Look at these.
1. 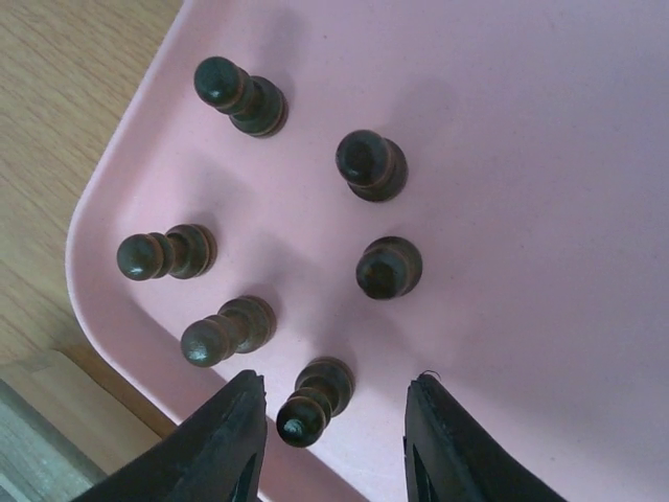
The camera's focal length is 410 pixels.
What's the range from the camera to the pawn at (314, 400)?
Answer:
About 9.3cm.
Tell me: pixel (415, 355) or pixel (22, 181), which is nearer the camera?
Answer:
Pixel (415, 355).
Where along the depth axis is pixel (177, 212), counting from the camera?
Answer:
About 12.1cm.
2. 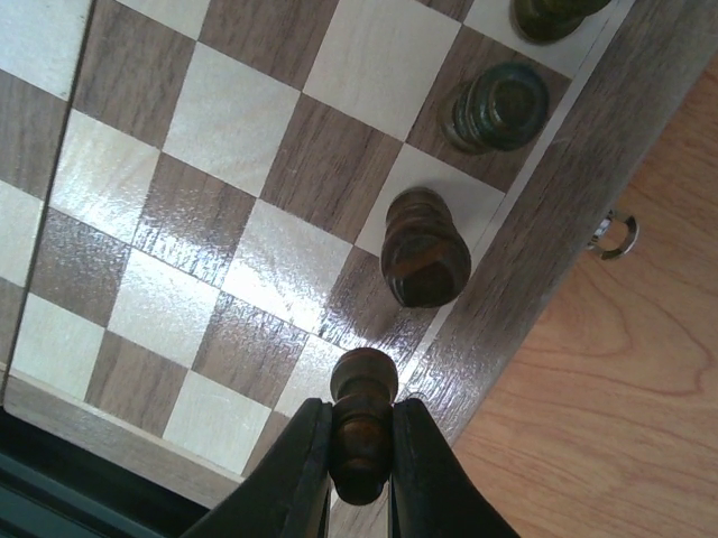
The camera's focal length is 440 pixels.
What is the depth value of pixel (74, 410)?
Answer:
About 15.1cm.
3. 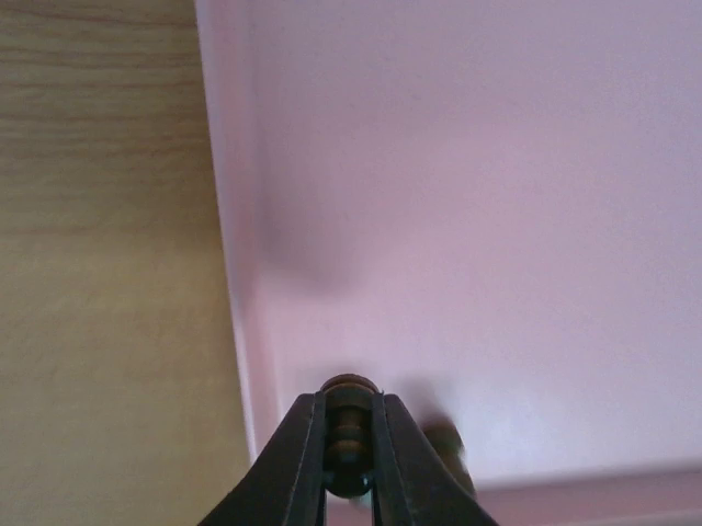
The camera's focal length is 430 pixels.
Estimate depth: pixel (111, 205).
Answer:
About 11.5cm.
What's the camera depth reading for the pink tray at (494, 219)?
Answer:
About 12.4cm.
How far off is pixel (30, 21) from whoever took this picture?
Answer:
About 10.3cm.
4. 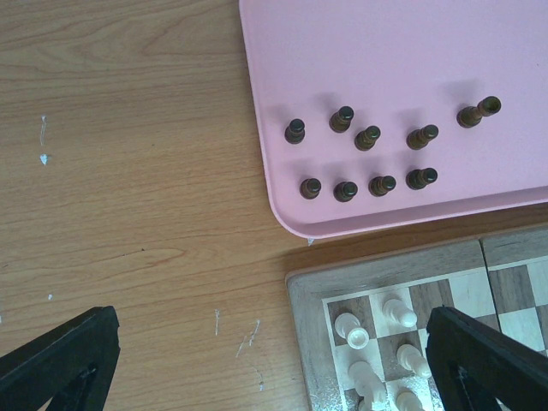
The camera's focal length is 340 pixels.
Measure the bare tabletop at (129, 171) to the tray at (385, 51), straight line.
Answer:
About 22.8cm.
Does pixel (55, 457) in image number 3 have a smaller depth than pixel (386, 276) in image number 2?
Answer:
No.
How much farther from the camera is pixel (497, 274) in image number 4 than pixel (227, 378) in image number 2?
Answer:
9.7cm.
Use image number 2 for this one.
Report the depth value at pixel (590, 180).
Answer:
About 11.1cm.
